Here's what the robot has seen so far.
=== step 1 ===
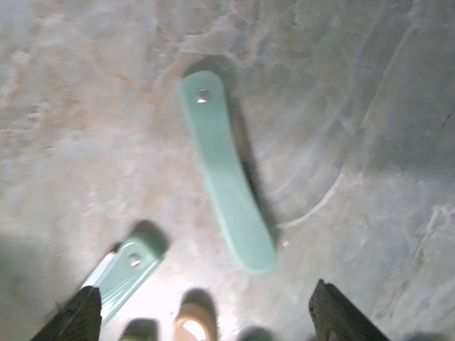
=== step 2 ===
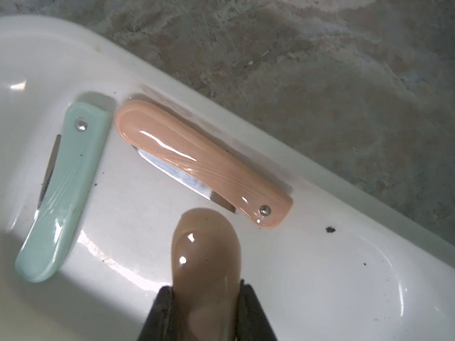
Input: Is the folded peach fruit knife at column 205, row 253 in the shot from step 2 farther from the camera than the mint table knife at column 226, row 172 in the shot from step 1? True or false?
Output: false
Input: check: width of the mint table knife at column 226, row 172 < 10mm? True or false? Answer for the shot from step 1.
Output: false
